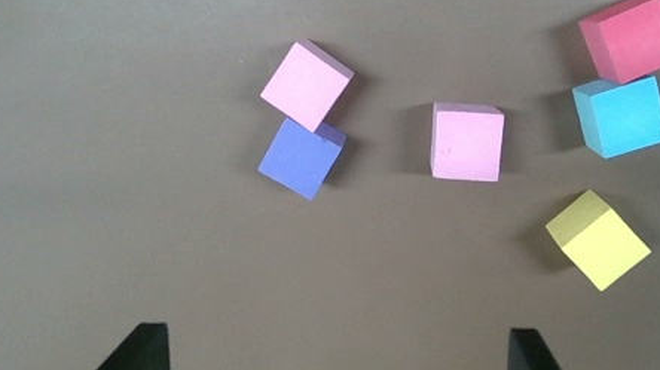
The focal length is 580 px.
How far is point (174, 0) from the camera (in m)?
0.57
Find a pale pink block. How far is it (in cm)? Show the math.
Position in the image: (468, 130)
Edges: (433, 140), (501, 144)
Size in the image = √((501 - 433)² + (144 - 140)²) = 68 px
Real size ≈ 6.2 cm
Distance from the camera = focal length × real size / size in the image = 580 × 6.2 / 68 = 52.9 cm
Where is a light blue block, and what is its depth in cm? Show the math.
Position in the image: (620, 115)
Edges: (613, 83), (631, 151)
Size in the image = √((631 - 613)² + (151 - 83)²) = 70 px
Real size ≈ 6.4 cm
Distance from the camera = focal length × real size / size in the image = 580 × 6.4 / 70 = 53.0 cm
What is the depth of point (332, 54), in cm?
57.4
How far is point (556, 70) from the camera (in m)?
0.57
